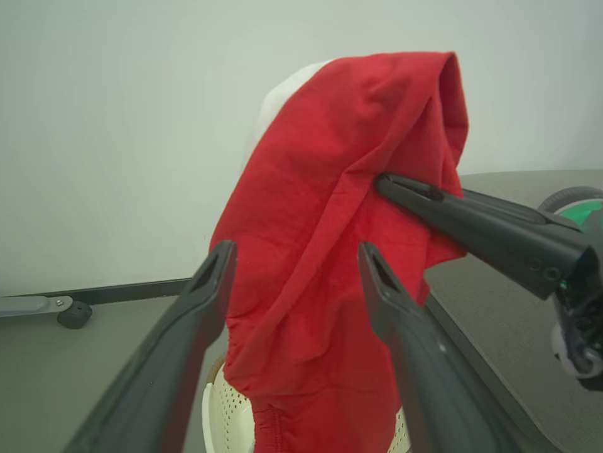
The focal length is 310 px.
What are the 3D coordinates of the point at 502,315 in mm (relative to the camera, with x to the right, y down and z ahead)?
(348, 154, 526)

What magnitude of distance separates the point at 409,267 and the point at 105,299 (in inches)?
31.35

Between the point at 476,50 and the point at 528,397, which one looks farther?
the point at 476,50

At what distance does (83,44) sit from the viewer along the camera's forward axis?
46.9cm

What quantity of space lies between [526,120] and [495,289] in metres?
0.477

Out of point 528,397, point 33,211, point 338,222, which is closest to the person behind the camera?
point 338,222

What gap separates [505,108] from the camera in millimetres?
725

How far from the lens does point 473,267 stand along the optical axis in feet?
1.914

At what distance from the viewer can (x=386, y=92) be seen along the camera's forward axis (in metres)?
0.134

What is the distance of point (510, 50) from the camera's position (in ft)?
2.137

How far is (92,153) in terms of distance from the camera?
0.555 metres

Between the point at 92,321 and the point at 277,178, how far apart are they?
75.4cm

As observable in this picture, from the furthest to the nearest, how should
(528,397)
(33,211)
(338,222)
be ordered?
(33,211) > (528,397) > (338,222)

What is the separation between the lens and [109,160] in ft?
1.871

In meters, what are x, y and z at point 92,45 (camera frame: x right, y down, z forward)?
(-0.329, -0.286, 0.473)

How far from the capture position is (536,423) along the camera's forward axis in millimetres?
468

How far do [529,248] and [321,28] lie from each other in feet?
1.804

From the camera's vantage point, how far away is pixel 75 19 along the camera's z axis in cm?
45.1

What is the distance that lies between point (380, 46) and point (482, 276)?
18.25 inches

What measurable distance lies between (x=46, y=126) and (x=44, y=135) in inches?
0.73

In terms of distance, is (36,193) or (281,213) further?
(36,193)

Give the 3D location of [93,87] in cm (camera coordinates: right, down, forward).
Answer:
(-34.7, -23.3, 50.4)

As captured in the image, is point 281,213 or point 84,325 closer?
point 281,213
